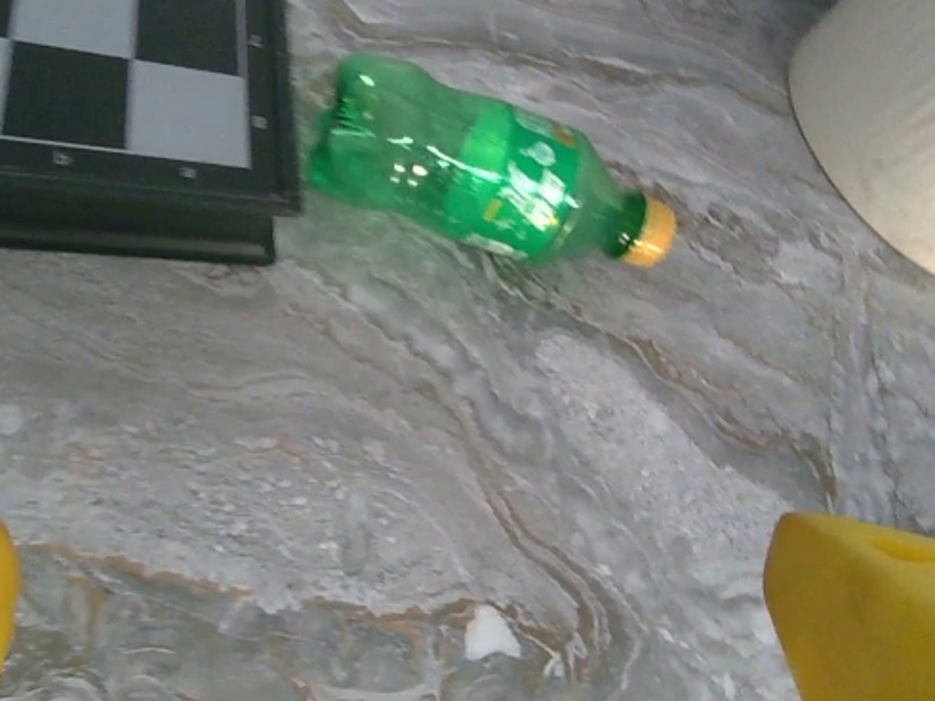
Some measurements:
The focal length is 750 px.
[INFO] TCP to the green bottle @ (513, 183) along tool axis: 20.6 centimetres.
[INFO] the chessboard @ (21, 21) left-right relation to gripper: Left.
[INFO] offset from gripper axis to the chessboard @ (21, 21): 12.6 centimetres left, 4.2 centimetres up.
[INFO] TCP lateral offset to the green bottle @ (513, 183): 4.9 centimetres right.
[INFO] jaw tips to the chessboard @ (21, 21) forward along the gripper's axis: 19.8 centimetres.
